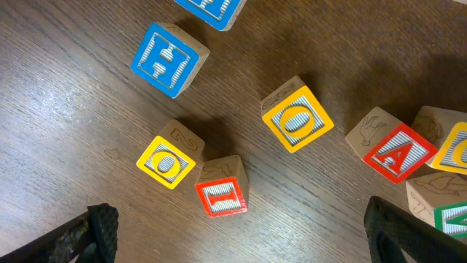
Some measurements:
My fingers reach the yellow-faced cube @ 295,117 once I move four centimetres right, two centimetres up and five centimetres forward.
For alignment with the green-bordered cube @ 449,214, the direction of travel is right.
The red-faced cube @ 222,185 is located six centimetres from the end effector's fingertips.
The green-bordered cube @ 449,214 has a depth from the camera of fifteen centimetres.
